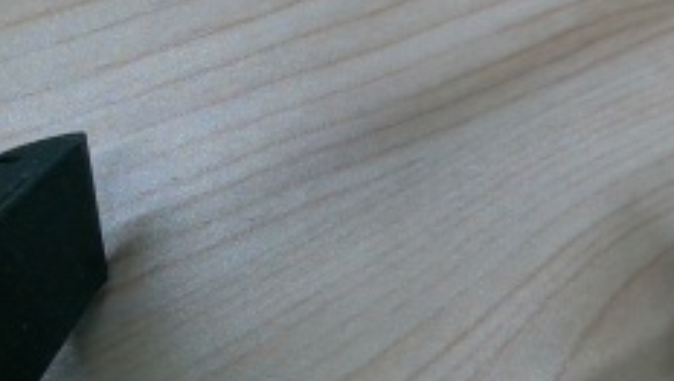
Q: Tell me how far into the scene the spot at pixel (210, 135) sits, measured from the camera. No need to be exact. Reply in plain English.
A: The spot at pixel (210, 135) is at a depth of 11 cm.
Q: How far is the spot at pixel (445, 135) from me, looking through this camera? No need to be exact. Reply in plain English.
A: From the lens, the spot at pixel (445, 135) is about 11 cm away.
Q: Looking at this photo, what's the depth of the spot at pixel (135, 181)? No need to be exact. Reply in plain English.
A: The distance from the camera to the spot at pixel (135, 181) is 10 cm.
Q: Depth to the spot at pixel (230, 216), please. No need to be exact. Reply in plain English.
A: The camera is separated from the spot at pixel (230, 216) by 10 cm.
Q: Measure how far the spot at pixel (230, 216) and the spot at pixel (373, 210) are from each other. No need to be exact. Reply in plain English.
A: Going straight from the spot at pixel (230, 216) to the spot at pixel (373, 210) covers 2 cm.
Q: Please report the distance between the lens and the spot at pixel (187, 158). No need to be exact. Reply in plain English.
A: The depth of the spot at pixel (187, 158) is 10 cm.
Q: Camera distance of the spot at pixel (373, 210)? No need to be exact. Reply in plain English.
A: The spot at pixel (373, 210) sits 10 cm from the camera.
Q: Depth of the spot at pixel (108, 344) from the viewer? No need to be exact. Reply in plain English.
A: The spot at pixel (108, 344) has a depth from the camera of 9 cm.
